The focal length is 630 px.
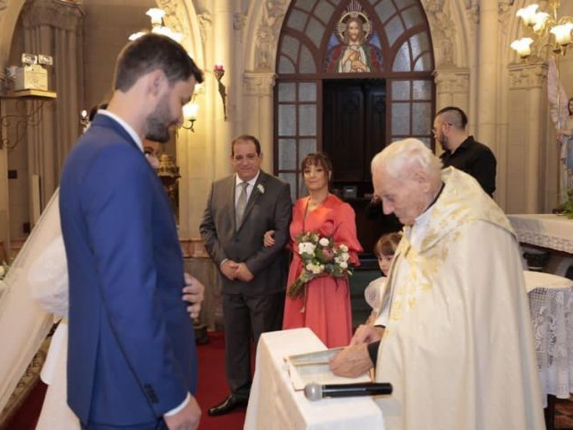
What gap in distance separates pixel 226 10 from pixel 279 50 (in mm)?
986

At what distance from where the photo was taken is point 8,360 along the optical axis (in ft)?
9.25

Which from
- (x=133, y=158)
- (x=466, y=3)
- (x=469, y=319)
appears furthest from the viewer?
(x=466, y=3)

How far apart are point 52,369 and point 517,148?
6212 millimetres

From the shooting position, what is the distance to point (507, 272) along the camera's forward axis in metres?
2.15

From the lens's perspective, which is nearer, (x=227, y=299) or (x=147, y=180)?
(x=147, y=180)

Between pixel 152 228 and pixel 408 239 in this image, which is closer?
pixel 152 228

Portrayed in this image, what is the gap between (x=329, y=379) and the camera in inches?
88.7

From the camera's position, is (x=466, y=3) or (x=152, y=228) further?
(x=466, y=3)

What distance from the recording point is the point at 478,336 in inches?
83.0

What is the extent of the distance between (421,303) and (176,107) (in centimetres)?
107

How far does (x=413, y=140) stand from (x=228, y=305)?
2.54m

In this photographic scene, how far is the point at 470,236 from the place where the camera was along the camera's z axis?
214cm

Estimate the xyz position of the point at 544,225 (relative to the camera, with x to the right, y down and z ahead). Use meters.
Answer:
(2.08, 0.08, 5.05)

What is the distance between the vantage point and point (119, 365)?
1.72m

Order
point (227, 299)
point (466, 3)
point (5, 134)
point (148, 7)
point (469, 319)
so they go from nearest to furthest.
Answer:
point (469, 319)
point (227, 299)
point (466, 3)
point (5, 134)
point (148, 7)

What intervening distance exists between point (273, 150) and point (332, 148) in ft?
18.4

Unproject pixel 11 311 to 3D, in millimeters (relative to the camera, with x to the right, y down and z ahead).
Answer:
(-1229, 430, 2788)

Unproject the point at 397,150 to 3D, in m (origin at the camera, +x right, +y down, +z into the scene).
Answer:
(0.39, -0.23, 2.21)

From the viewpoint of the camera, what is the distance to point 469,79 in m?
7.36

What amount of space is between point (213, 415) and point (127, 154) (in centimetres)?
312

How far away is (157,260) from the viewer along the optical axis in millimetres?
1779

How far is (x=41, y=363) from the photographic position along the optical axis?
4.65 m
